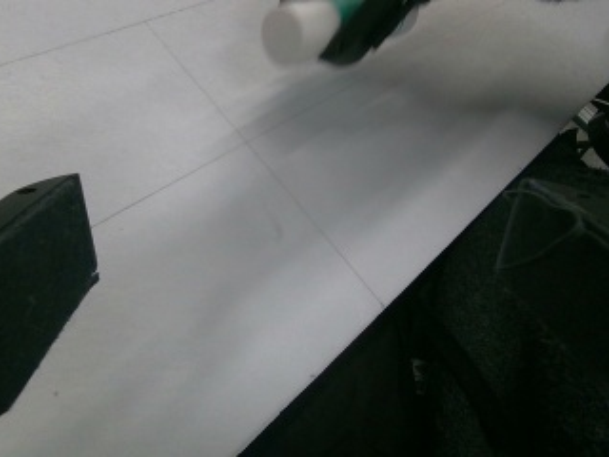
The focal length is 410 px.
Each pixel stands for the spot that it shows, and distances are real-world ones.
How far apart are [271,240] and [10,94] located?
0.14 m

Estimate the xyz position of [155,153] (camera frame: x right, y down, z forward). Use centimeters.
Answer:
(-7.1, -3.6, 19.1)

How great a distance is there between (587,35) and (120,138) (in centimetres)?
42.4

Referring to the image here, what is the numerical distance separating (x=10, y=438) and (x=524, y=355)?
0.775ft

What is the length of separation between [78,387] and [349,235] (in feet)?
0.45

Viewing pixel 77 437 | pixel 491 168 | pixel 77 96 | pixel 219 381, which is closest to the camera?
pixel 77 437

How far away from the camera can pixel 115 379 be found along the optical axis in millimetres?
147

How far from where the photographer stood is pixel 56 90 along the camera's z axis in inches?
7.30

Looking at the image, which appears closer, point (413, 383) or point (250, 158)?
point (250, 158)

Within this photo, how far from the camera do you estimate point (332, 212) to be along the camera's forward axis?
0.21 m

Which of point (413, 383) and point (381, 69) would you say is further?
point (381, 69)

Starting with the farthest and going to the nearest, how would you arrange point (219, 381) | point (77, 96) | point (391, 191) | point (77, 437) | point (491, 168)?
point (491, 168), point (391, 191), point (77, 96), point (219, 381), point (77, 437)

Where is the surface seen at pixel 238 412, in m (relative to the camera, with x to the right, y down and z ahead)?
(-0.026, 0.071, 0.159)

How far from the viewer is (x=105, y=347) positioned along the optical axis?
0.15 meters

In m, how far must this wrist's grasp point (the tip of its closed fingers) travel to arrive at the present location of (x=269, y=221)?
0.09

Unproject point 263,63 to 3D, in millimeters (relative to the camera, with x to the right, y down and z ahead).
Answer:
(-24, -96, 240)

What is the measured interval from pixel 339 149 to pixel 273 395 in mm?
134

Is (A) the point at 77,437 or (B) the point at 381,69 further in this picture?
(B) the point at 381,69

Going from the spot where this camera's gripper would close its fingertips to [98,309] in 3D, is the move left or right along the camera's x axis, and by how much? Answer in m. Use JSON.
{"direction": "left", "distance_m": 0.076}

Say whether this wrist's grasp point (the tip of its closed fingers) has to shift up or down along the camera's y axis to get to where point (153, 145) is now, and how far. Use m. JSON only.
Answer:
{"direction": "up", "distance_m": 0.035}

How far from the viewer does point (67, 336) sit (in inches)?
5.77

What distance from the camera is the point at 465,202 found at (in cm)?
25.2

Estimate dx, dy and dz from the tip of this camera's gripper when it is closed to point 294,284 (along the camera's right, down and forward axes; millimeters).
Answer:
(0, 30, 82)

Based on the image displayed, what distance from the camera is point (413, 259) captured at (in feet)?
0.72

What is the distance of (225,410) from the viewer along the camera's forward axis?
0.515ft

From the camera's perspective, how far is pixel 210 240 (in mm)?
183

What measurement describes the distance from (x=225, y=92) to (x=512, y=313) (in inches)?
7.88
